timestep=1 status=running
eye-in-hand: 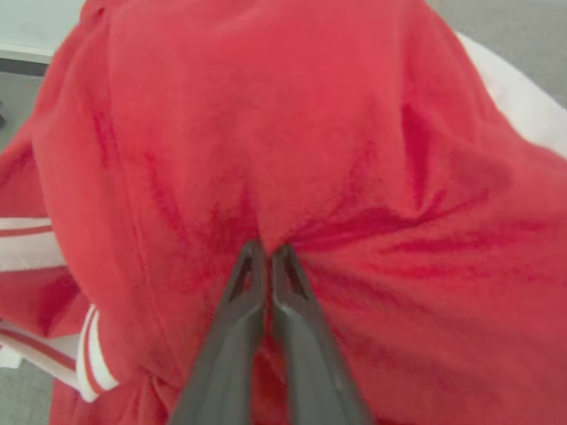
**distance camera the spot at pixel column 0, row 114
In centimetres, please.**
61.4 centimetres from the camera.

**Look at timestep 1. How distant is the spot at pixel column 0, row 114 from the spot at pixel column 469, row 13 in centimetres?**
About 78.3 centimetres apart.

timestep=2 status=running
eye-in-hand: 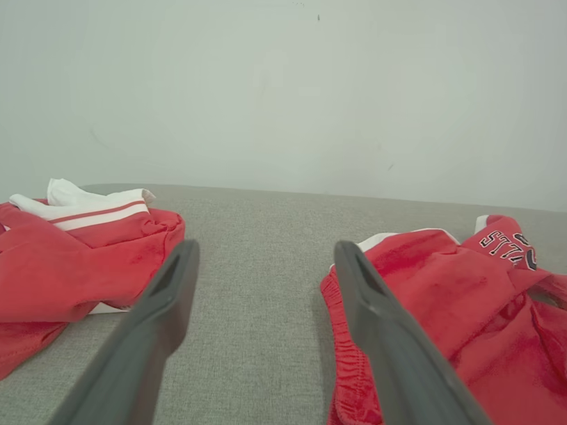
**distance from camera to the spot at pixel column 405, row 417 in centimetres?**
Roughly 6.1 centimetres from the viewpoint.

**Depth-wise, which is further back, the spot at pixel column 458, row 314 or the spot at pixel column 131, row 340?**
The spot at pixel column 458, row 314 sits farther back.

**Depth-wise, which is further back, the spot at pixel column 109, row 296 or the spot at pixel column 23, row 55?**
I think the spot at pixel column 23, row 55.

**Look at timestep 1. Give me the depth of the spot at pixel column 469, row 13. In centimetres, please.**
The spot at pixel column 469, row 13 sits about 20.6 centimetres away.

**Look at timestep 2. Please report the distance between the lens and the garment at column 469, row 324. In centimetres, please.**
Estimated at 23.3 centimetres.

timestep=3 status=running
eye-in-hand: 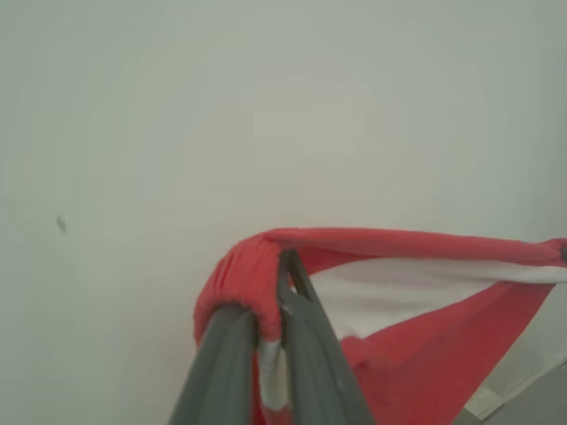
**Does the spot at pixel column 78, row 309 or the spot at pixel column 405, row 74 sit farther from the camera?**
The spot at pixel column 405, row 74 is further.

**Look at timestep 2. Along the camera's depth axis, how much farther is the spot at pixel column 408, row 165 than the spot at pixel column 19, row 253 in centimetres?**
That's about 48.2 centimetres.

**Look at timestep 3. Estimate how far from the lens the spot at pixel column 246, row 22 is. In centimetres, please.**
22.6 centimetres from the camera.

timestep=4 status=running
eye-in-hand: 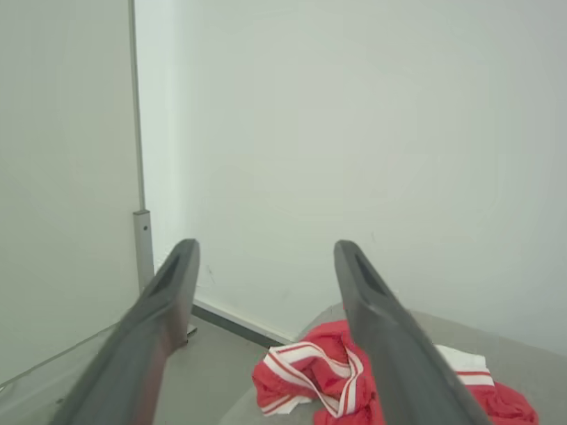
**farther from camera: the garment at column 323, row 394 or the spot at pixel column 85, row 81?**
Looks like the spot at pixel column 85, row 81.

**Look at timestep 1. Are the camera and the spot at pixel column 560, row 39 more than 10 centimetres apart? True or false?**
true

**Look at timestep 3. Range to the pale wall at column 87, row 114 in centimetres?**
18.3 centimetres or so.

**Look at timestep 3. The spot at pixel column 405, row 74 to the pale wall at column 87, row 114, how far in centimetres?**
I'd say 26.7 centimetres.

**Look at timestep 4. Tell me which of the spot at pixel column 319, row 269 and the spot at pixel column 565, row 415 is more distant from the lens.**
I think the spot at pixel column 319, row 269.

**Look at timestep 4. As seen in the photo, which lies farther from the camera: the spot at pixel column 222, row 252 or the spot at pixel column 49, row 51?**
The spot at pixel column 222, row 252 is more distant.

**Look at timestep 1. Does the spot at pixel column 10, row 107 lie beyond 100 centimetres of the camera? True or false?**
false

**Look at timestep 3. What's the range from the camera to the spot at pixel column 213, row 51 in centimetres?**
The camera is 21.7 centimetres from the spot at pixel column 213, row 51.

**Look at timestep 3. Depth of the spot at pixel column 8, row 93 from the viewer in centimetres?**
About 16.0 centimetres.

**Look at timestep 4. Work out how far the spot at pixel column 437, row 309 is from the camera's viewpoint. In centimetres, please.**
Looks like 68.8 centimetres.

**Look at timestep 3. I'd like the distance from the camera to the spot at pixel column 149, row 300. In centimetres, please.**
It's roughly 22.3 centimetres from the lens.

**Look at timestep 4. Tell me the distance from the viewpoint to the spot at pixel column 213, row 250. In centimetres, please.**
Somewhere near 95.4 centimetres.

